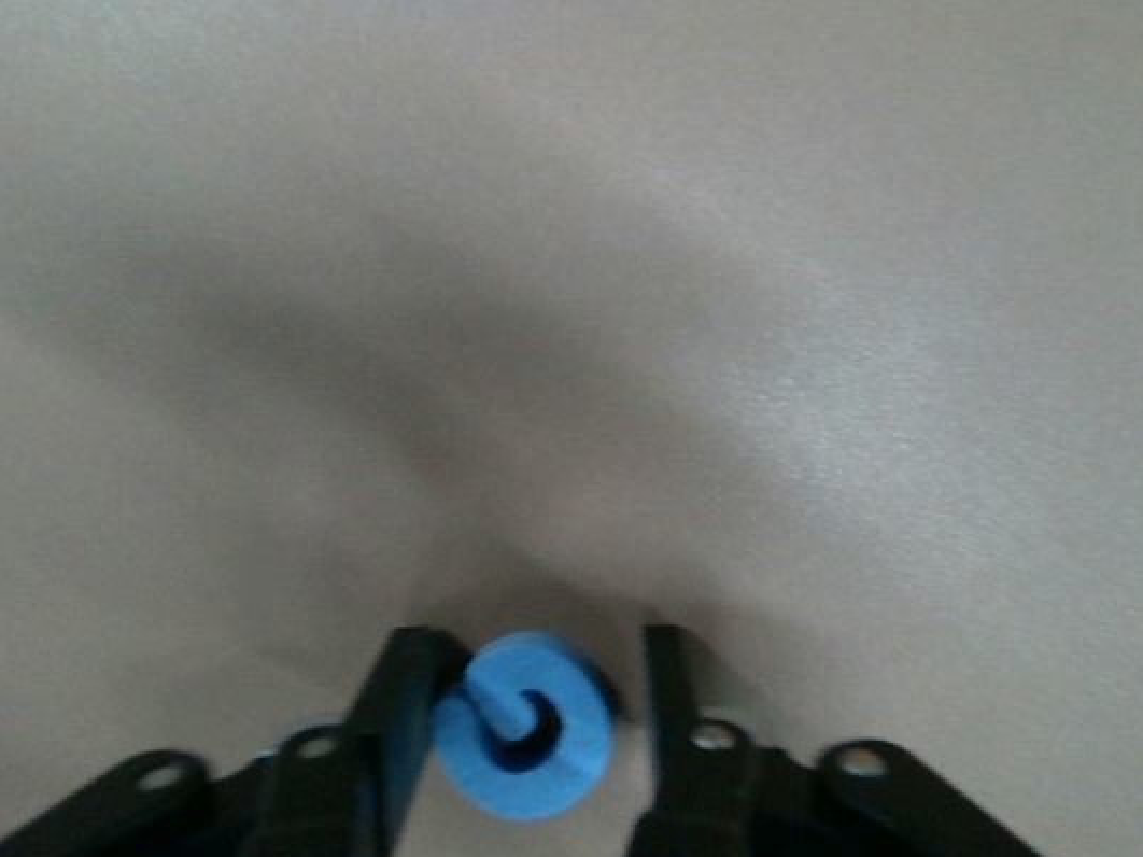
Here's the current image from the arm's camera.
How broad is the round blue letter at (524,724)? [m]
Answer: 0.028 m.
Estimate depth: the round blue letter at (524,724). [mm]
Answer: 145 mm.
